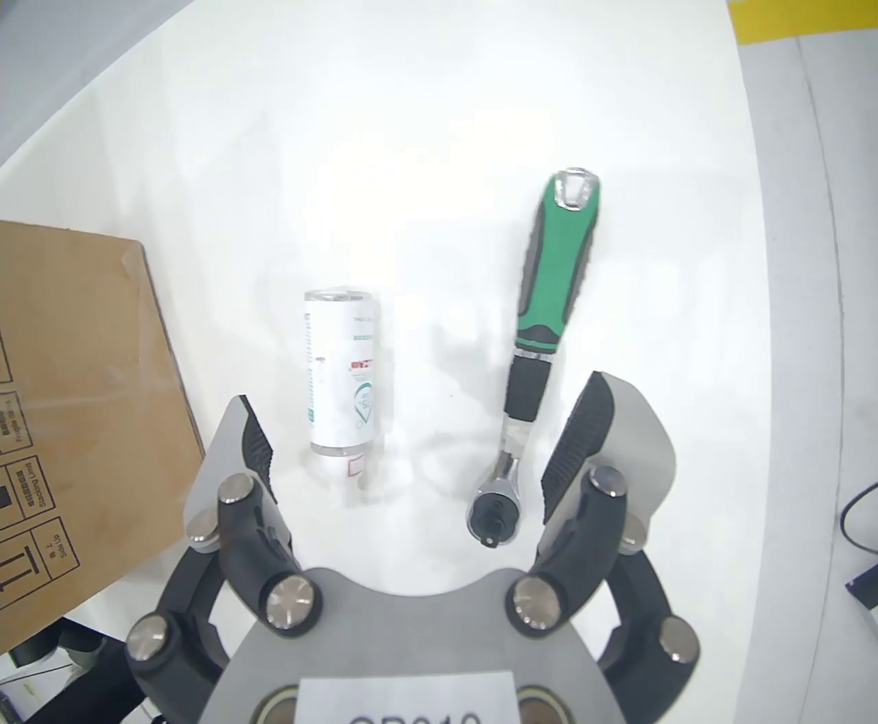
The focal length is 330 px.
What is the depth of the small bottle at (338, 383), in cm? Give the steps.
True span ≈ 3.8 cm
Edge pixels: (309, 383), (377, 383)
Span in pixels = 377 - 309 = 68 px
Depth = focal length * true span / span in pixels = 330 * 3.8 / 68 = 18.4 cm
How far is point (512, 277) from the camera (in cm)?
18.1
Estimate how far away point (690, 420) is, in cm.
16.5
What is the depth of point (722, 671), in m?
0.18
